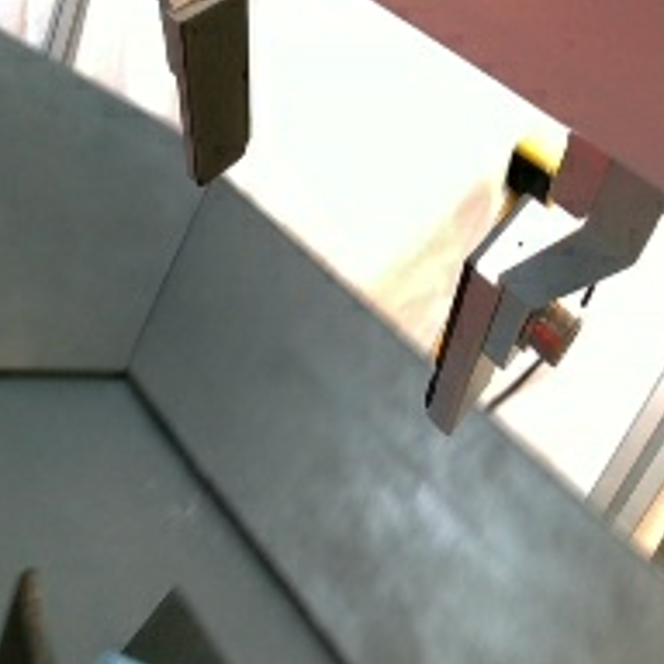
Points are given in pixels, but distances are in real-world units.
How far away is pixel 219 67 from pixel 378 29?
0.55 metres

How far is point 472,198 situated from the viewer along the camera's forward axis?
0.58 metres

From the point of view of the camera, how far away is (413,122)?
0.61 meters

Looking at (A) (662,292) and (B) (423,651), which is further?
(A) (662,292)

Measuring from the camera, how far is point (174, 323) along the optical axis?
509mm

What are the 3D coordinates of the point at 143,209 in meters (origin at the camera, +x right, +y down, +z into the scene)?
(-0.185, -0.090, 0.522)

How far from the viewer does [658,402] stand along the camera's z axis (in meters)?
0.47

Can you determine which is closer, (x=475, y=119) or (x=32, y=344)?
(x=32, y=344)

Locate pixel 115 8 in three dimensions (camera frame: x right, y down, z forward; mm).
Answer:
(-338, -379, 836)

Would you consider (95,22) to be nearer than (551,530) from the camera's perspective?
No

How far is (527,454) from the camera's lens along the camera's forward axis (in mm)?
451

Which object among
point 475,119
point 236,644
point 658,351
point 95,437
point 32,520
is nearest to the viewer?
point 32,520

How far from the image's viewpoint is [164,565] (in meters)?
0.35

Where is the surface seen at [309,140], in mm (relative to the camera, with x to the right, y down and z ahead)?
(-28, -174, 665)

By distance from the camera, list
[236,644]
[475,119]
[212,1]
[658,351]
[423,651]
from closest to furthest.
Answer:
[212,1] < [236,644] < [423,651] < [658,351] < [475,119]

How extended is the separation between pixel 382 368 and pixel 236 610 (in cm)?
20.8

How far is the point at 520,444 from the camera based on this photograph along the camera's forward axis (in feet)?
1.49

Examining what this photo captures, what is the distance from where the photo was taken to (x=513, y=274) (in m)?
0.11

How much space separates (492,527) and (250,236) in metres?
0.32

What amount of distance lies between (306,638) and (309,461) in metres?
0.11

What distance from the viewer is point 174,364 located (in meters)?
0.49

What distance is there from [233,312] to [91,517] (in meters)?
0.21

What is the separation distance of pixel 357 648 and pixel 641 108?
14.04 inches
